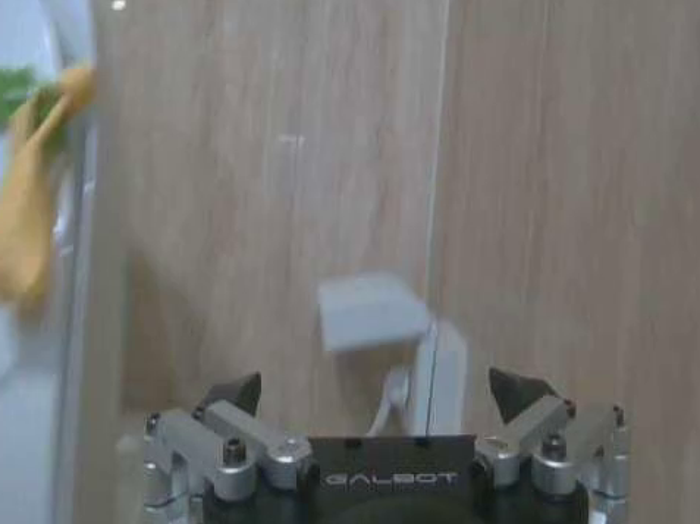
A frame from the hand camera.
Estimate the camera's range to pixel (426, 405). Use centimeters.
49.8 cm
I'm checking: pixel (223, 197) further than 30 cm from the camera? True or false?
true
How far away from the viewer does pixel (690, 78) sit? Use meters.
0.223 m
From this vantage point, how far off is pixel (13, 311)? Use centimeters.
22.8 cm
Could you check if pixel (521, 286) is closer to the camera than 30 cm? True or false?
false
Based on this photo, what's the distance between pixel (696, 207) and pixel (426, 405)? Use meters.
0.321 m
